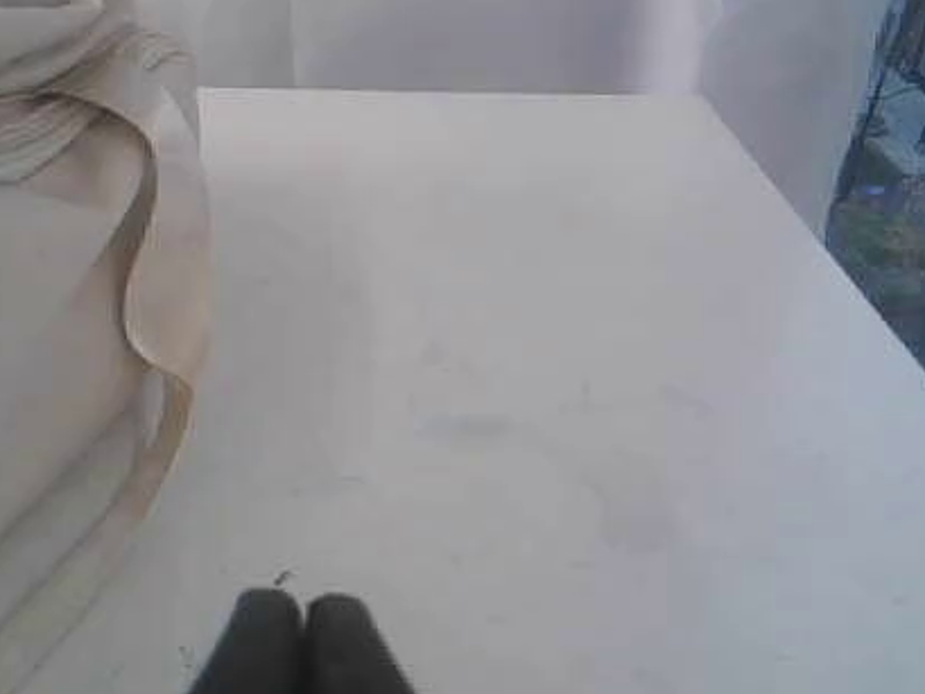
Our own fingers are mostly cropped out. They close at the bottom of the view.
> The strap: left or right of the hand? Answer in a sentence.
Horizontally, the strap is offset from the gripper to the left.
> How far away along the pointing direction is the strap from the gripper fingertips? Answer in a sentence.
The forward offset of the strap from the gripper's fingertips along the gripper's axis is 7.7 inches.
